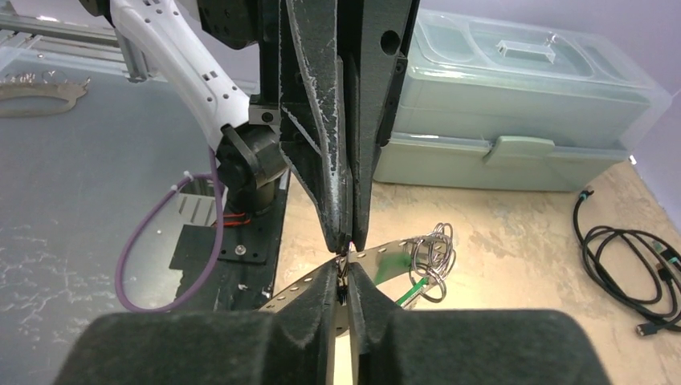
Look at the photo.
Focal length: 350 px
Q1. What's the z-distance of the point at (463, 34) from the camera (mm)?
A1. 497 mm.

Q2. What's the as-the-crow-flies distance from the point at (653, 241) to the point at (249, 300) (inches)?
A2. 26.4 in.

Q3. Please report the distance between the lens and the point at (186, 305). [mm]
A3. 400 mm.

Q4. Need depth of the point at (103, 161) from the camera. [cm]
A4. 50.6 cm.

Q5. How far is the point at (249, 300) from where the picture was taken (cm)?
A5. 42.2 cm.

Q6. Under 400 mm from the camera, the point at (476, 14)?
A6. Nope.

